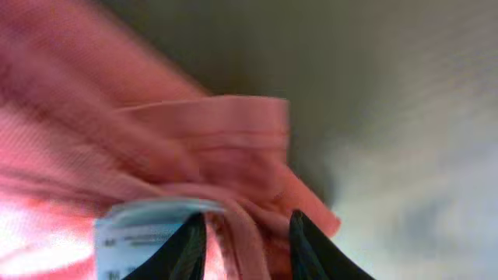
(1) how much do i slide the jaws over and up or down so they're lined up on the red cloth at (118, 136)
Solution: 5.5 centimetres to the left and 2.7 centimetres up
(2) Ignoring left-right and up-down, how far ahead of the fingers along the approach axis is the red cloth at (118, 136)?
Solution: Approx. 2.6 centimetres
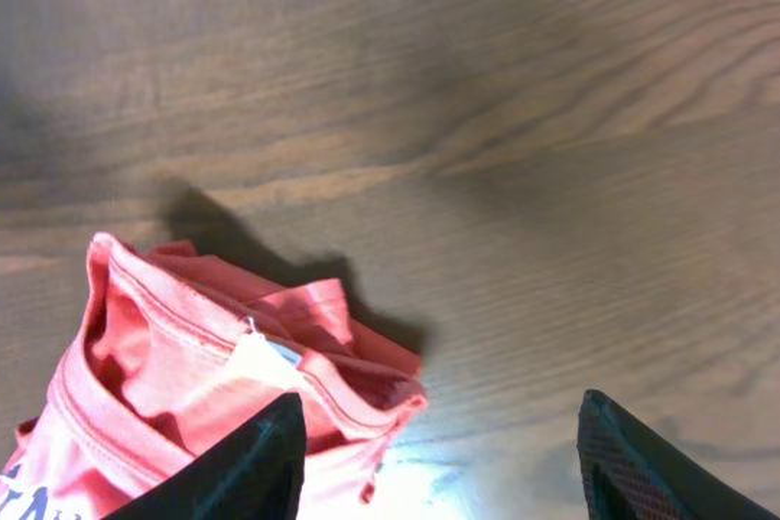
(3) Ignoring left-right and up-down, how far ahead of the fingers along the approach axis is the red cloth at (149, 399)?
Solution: Approx. 10.4 centimetres
